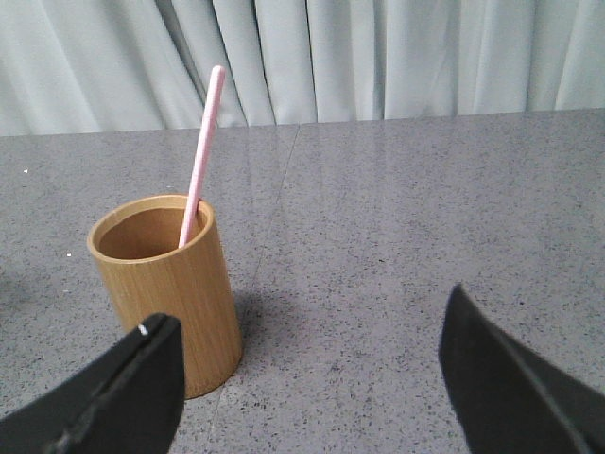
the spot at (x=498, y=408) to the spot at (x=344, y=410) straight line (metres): 0.260
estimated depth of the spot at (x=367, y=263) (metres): 0.457
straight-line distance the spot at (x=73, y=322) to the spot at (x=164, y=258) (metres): 0.207
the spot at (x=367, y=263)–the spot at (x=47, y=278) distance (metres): 0.329
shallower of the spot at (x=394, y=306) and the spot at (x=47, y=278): spot at (x=394, y=306)
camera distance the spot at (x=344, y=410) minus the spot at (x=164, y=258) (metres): 0.047
